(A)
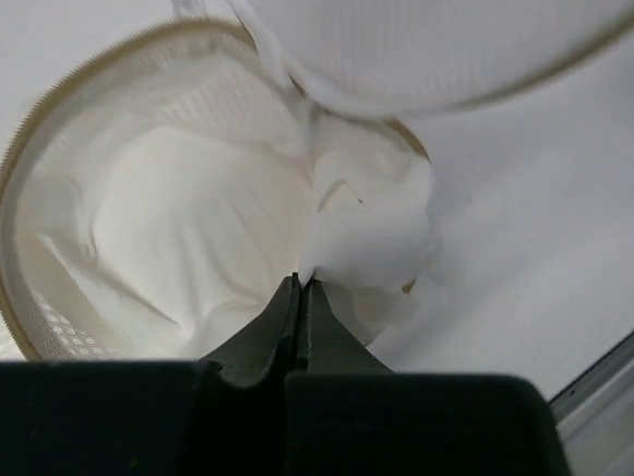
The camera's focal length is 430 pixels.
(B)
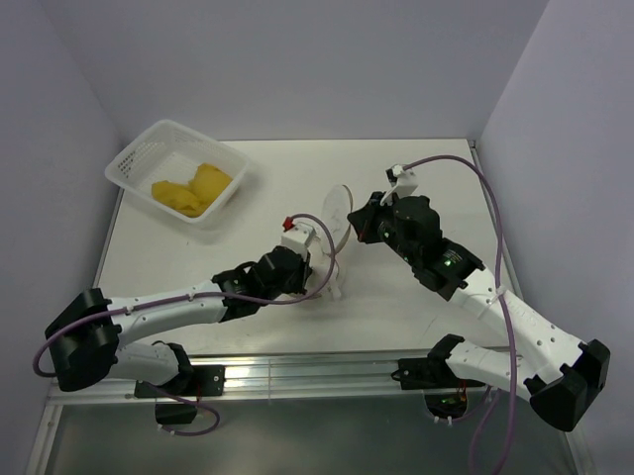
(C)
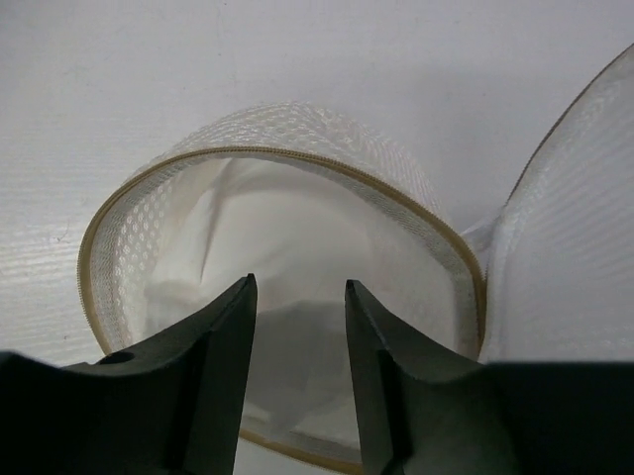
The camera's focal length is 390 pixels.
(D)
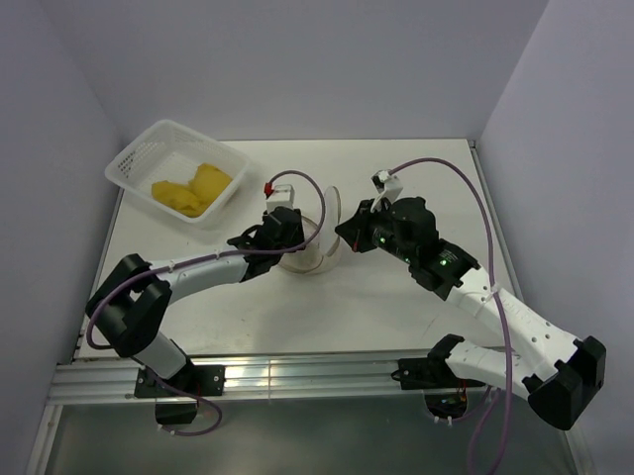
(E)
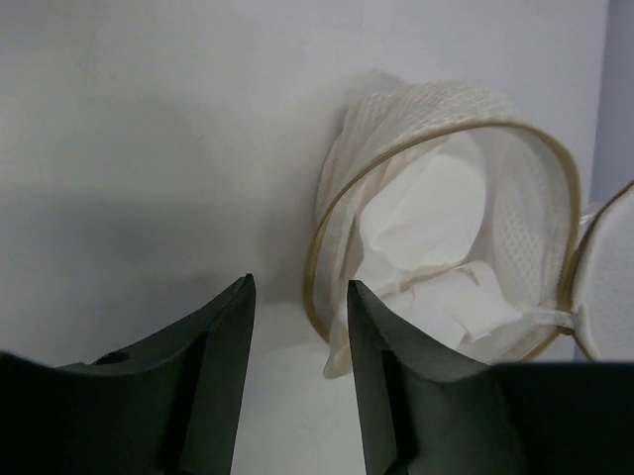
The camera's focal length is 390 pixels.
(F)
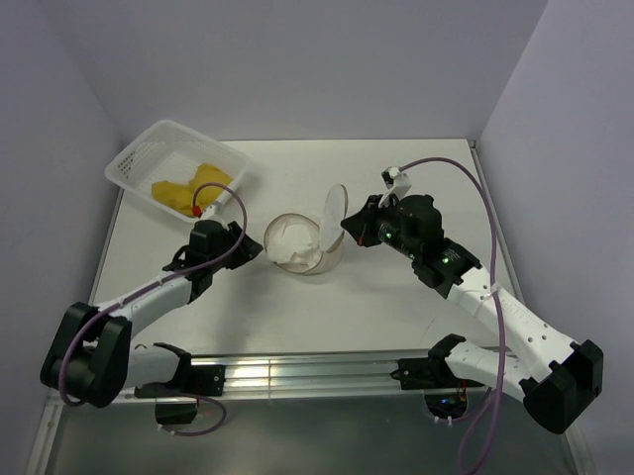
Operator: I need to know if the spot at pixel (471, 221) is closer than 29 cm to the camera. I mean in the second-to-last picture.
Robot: yes
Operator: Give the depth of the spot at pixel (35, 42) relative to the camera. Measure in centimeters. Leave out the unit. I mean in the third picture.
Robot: 21.8
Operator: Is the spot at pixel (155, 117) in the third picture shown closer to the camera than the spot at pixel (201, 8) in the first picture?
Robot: yes
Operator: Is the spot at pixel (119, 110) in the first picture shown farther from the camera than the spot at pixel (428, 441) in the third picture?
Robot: yes
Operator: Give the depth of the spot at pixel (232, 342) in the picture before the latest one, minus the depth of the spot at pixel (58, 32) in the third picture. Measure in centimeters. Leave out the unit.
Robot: -11.0
